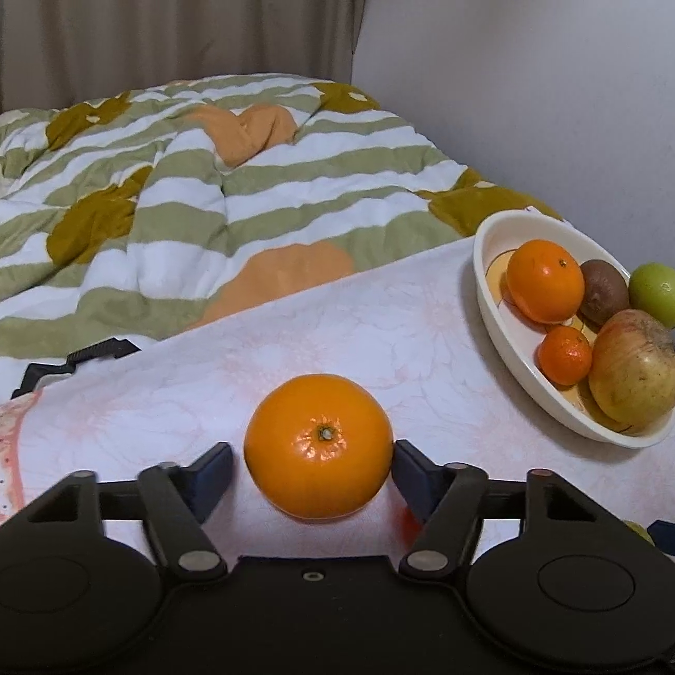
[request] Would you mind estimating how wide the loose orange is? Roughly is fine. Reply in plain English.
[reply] Approximately 54 millimeters.
